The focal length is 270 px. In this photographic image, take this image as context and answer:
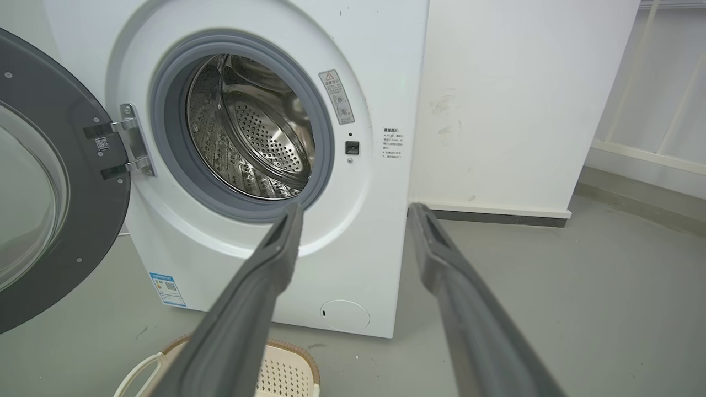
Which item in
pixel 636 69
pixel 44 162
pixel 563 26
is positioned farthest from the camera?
pixel 636 69

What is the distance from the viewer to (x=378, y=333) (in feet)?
2.099

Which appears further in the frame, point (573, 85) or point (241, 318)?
point (573, 85)

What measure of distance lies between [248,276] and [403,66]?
0.364 meters

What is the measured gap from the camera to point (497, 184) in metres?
1.035

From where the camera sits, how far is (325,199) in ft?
1.671

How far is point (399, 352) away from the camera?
0.644 meters

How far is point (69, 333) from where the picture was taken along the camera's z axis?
0.682 metres

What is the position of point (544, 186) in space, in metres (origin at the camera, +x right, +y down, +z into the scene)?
(0.727, -0.039, 1.010)

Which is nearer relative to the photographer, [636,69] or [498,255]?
[498,255]

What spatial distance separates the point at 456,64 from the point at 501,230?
0.642 m

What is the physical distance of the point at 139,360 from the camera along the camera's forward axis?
2.032 ft

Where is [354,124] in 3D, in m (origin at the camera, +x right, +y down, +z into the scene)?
(0.006, -0.115, 0.435)

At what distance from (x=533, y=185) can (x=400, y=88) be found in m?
0.891

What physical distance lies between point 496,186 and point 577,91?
0.391 m

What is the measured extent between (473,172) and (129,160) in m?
1.023

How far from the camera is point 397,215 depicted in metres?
0.478

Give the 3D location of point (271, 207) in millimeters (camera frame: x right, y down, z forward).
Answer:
(-159, 21, 550)

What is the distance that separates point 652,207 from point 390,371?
1378 mm

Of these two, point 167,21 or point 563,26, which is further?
point 563,26

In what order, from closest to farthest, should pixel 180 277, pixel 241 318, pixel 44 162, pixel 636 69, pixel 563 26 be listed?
pixel 241 318 → pixel 44 162 → pixel 180 277 → pixel 563 26 → pixel 636 69

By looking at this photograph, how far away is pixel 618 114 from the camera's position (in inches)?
47.64

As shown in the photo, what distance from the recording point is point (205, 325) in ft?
0.217
